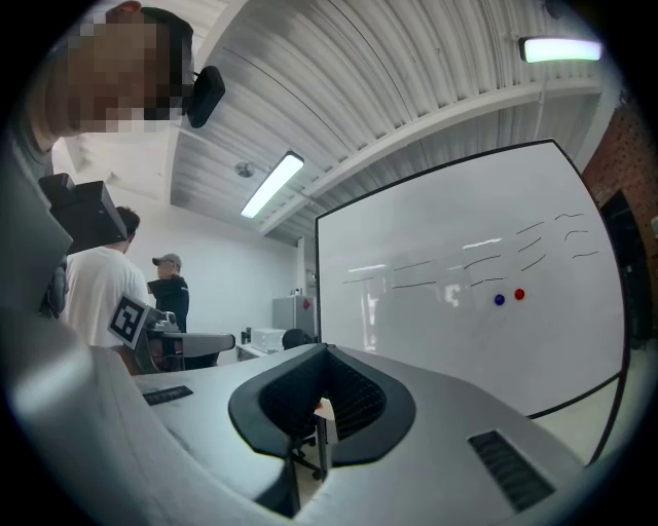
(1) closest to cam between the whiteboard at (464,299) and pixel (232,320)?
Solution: whiteboard at (464,299)
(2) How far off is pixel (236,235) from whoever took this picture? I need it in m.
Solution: 2.61
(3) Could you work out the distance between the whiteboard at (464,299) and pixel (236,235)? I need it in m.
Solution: 3.14
